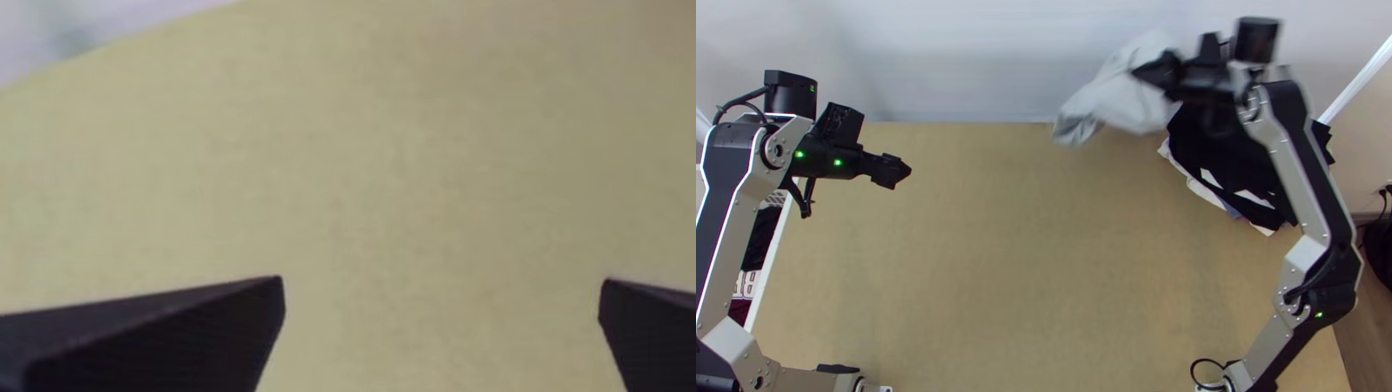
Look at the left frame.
1. Along the viewing direction, how far away is the surface at column 555, row 130 in centimetres? Leave out the unit.
41.3
2. Along the viewing direction, how far away is the surface at column 387, row 301 in centimetres? Leave out the unit.
37.1
3. Along the viewing direction, how far away is the surface at column 118, row 154 in centimetres? Leave out the unit.
41.2
4. Along the viewing direction, how far away is the surface at column 399, row 19 in centimetres? Leave out the unit.
45.1
